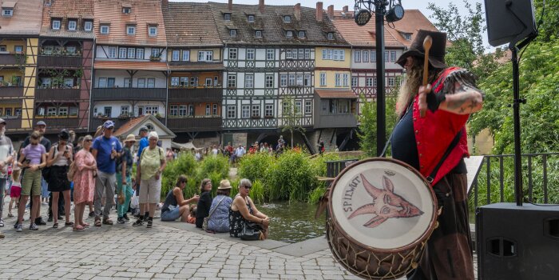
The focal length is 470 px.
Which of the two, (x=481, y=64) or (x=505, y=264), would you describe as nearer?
(x=505, y=264)

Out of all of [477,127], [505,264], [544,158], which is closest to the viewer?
[505,264]

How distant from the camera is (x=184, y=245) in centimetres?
670

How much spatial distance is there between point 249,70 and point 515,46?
39813mm

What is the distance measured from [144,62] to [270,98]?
11.6 meters

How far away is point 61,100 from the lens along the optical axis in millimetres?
38375

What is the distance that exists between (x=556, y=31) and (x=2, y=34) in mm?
38692

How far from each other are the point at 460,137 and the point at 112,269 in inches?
157

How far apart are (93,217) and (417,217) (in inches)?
347

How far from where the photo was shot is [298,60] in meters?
43.9

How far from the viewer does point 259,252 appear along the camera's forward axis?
6156mm

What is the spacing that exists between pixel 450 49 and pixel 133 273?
26.8 m

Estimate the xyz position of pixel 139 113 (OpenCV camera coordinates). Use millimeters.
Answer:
(-12249, -2338, 40938)

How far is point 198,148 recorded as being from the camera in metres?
40.0

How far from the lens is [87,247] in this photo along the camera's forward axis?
6.49 m

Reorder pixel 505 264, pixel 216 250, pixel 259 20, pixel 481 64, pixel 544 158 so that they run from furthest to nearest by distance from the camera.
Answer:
pixel 259 20 → pixel 481 64 → pixel 216 250 → pixel 544 158 → pixel 505 264

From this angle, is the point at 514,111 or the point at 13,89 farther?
the point at 13,89

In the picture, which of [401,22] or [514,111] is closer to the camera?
[514,111]

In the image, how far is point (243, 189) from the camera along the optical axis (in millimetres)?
7992

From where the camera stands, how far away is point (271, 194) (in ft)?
52.6

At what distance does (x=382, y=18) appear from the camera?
276 inches

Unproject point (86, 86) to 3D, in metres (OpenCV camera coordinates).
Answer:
(-16.08, -4.50, 39.06)

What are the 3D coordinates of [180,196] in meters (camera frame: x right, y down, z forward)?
(-2.09, 1.19, 9.92)
